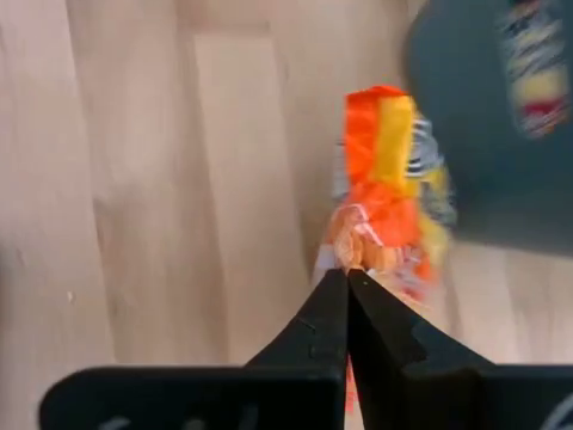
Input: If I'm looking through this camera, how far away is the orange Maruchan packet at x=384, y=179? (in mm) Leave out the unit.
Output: 133
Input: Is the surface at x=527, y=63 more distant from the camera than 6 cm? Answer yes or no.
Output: Yes
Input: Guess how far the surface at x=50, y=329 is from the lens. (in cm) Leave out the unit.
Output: 16.7
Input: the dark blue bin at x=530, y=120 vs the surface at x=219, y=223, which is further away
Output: surface at x=219, y=223
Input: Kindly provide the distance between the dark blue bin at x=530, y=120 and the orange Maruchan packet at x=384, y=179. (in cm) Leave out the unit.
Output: 7.4
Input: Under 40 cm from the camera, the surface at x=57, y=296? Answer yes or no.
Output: Yes
